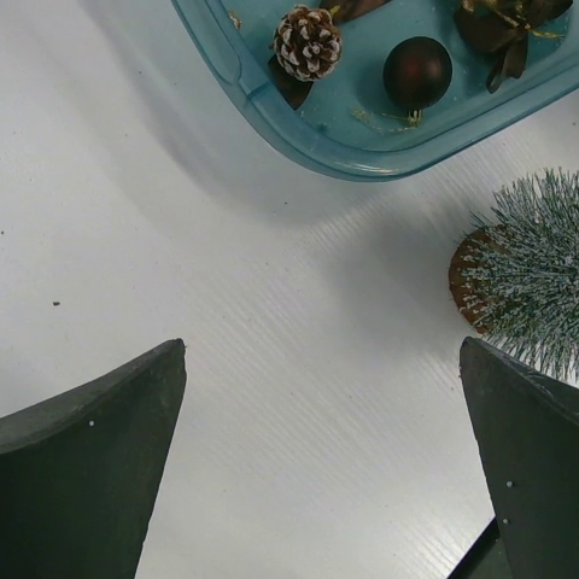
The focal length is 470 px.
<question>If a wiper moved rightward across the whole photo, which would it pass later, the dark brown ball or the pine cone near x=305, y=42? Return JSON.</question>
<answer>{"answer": "the dark brown ball"}</answer>
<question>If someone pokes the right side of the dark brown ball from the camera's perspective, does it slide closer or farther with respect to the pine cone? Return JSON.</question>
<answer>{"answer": "closer"}</answer>
